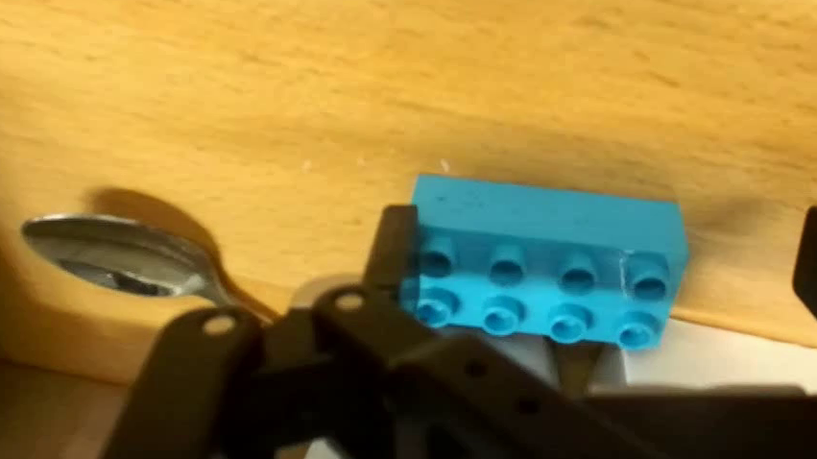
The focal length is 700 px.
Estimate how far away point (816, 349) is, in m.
0.193
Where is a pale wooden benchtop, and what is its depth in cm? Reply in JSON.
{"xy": [491, 63], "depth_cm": 14.9}
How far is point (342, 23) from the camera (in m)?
0.146
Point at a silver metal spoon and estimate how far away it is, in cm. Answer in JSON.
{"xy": [121, 245], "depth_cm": 17.6}
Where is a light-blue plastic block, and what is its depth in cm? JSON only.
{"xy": [548, 254], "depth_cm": 15.5}
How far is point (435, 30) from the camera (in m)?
0.145
